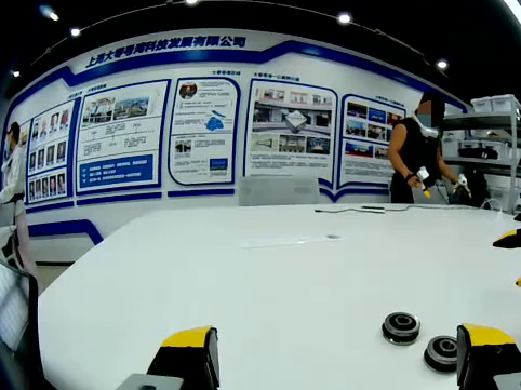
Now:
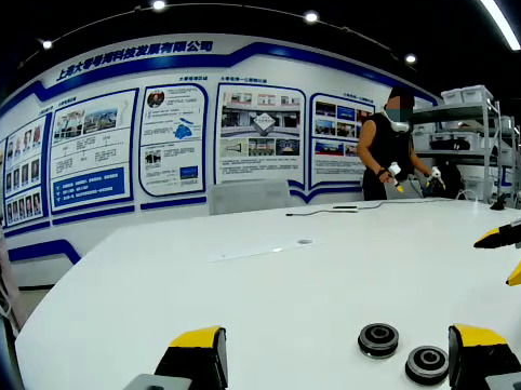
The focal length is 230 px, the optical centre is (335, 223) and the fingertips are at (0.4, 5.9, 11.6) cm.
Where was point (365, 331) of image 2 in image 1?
[390, 318]
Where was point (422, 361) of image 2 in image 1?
[440, 348]
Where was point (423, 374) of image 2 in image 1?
[441, 360]
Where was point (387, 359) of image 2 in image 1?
[408, 345]
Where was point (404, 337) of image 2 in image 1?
[425, 326]
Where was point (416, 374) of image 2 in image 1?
[435, 360]
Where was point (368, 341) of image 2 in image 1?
[392, 327]
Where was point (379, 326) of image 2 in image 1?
[403, 315]
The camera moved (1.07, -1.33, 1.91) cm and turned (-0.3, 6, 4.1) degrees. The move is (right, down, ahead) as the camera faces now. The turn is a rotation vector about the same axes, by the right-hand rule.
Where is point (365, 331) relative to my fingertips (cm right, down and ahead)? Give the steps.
Same point in image 1: (390, 318)
Lens distortion: too large to triangulate
Depth ≈ 22.4 cm
Right of the camera ≈ 3.2 cm
Down from the camera ≈ 11.5 cm
Offset = (right, down, depth) − fingertips = (3.2, 11.5, 22.4) − (0.4, 5.9, 11.6) = (2.8, 5.6, 10.8) cm
Would closing now pinch that exact spot? no
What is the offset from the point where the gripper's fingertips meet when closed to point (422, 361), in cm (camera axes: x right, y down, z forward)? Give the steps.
Same point in image 1: (440, 348)
Lens distortion: too large to triangulate
Depth ≈ 17.1 cm
Right of the camera ≈ 7.9 cm
Down from the camera ≈ 12.6 cm
Offset = (right, down, depth) − fingertips = (7.9, 12.6, 17.1) − (0.4, 5.9, 11.6) = (7.5, 6.7, 5.5) cm
Would closing now pinch that exact spot? no
